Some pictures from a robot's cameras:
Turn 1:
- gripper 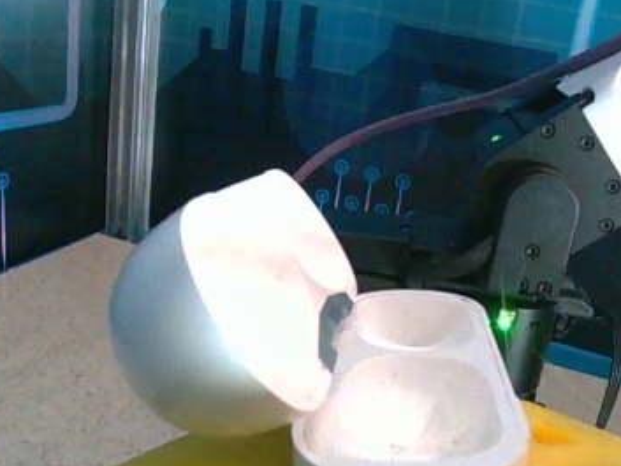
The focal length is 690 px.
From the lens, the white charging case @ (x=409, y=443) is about 6.5 cm away.
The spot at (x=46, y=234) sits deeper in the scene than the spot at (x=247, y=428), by 73.7 cm.
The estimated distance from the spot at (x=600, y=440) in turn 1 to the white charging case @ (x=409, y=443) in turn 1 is 2.8 cm.
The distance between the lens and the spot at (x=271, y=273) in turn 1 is 7.7 cm.
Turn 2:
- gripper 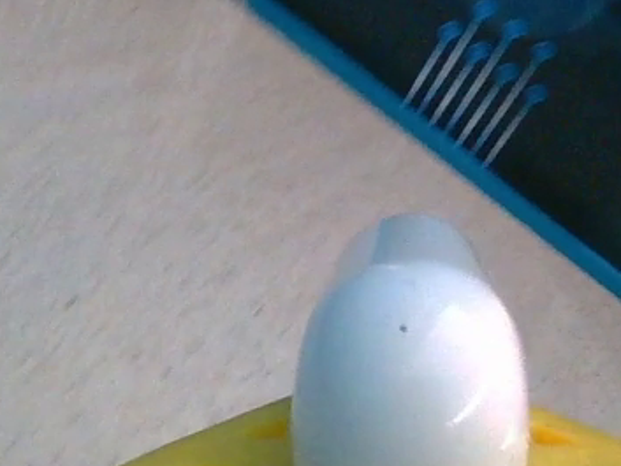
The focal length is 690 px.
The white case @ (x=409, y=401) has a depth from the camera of 5.4 cm.
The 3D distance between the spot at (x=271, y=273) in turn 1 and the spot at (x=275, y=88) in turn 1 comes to 72.0 cm.
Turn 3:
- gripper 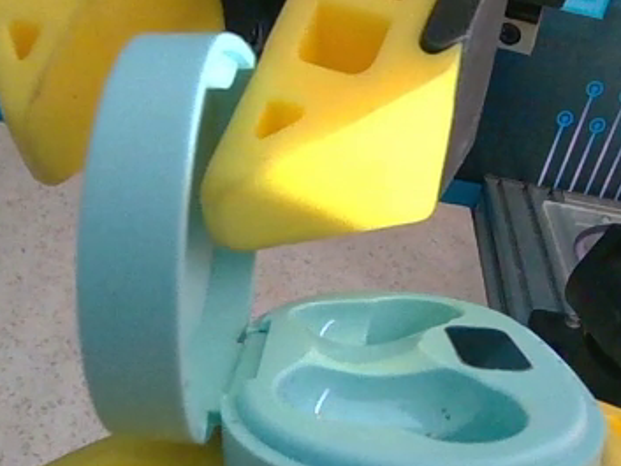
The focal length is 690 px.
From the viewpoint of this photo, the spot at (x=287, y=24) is 9.0 cm away.
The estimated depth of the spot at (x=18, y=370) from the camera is 45.4 cm.
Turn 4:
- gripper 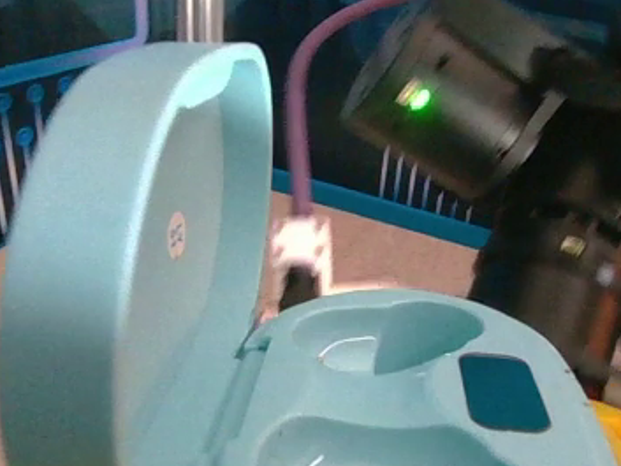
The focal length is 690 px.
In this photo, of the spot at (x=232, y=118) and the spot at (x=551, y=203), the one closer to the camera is the spot at (x=232, y=118).
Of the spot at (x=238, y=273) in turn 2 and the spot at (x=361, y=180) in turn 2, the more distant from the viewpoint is the spot at (x=361, y=180) in turn 2.
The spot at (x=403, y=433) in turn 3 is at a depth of 5.8 cm.
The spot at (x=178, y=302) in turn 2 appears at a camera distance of 39.4 cm.
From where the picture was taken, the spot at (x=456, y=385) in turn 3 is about 6.6 cm away.
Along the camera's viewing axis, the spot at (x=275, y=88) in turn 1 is 77.6 cm out.
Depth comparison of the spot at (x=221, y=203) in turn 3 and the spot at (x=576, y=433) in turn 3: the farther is the spot at (x=221, y=203) in turn 3.
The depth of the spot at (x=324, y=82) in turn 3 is 8.7 cm.
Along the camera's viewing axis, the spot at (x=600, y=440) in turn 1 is 7.8 cm out.
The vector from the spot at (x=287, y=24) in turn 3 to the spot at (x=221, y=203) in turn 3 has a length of 2.7 cm.
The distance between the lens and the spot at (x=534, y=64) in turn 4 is 22.7 cm.
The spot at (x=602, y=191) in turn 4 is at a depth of 23.5 cm.
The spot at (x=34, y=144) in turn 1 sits 75.6 cm from the camera.
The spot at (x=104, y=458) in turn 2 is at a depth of 31.4 cm.
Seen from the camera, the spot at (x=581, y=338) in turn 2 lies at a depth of 53.2 cm.
